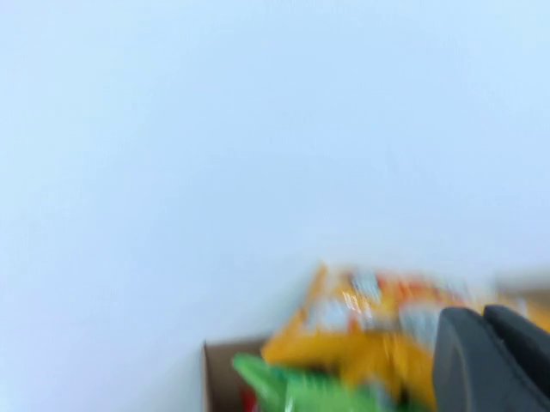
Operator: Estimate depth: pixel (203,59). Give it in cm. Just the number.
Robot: 40.3
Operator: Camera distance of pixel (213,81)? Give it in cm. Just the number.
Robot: 40.7
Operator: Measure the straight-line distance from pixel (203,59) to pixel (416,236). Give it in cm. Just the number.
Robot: 23.2
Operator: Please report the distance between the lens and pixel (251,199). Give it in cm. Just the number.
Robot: 42.9
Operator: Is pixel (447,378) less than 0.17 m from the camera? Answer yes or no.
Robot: Yes
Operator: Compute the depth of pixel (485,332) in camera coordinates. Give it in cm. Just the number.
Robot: 9.6
